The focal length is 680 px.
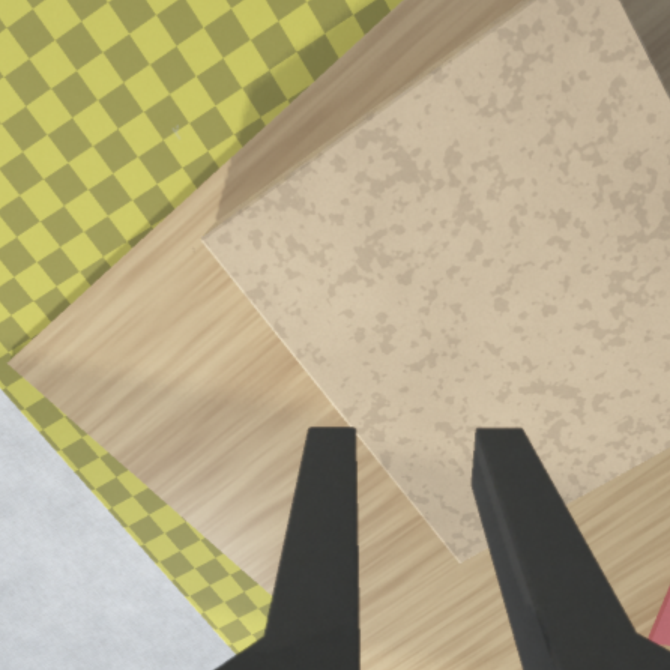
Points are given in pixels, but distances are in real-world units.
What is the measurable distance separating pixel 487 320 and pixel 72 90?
134mm

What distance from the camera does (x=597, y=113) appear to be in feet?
0.56

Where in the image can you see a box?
(514, 262)

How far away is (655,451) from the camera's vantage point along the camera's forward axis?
0.678 ft

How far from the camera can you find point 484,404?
20.3 centimetres

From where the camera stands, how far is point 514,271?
0.19m

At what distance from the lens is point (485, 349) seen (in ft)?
0.64

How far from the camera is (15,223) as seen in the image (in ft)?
0.69

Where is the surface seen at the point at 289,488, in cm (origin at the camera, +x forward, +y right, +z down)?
(24.0, -1.6, 5.4)

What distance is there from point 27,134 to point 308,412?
119 millimetres

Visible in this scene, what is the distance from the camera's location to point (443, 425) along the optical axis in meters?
0.21

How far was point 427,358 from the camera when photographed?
0.20 m

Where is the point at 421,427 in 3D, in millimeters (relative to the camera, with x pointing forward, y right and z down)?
(206, 26, 28)
